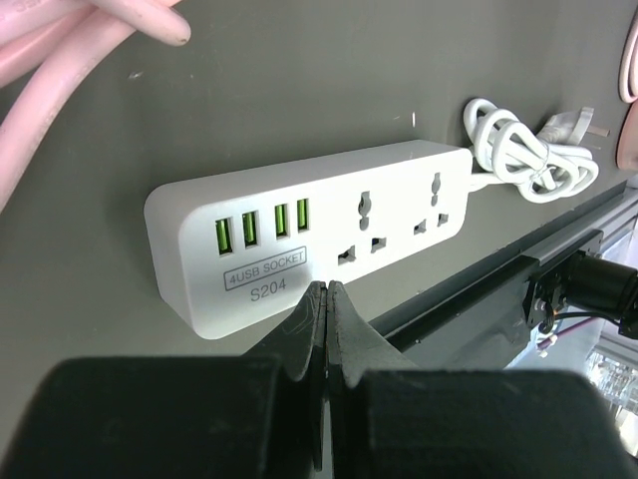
Q: What depth would a depth sensor at the camera report for point (19, 39)? [centimeters]
A: 8.3 cm.
Q: I need to know if point (334, 128) is closer than 40 cm to the camera.
A: Yes.
Q: need distance point (334, 128) to point (170, 336)
[centimeters]
A: 11.4 cm.
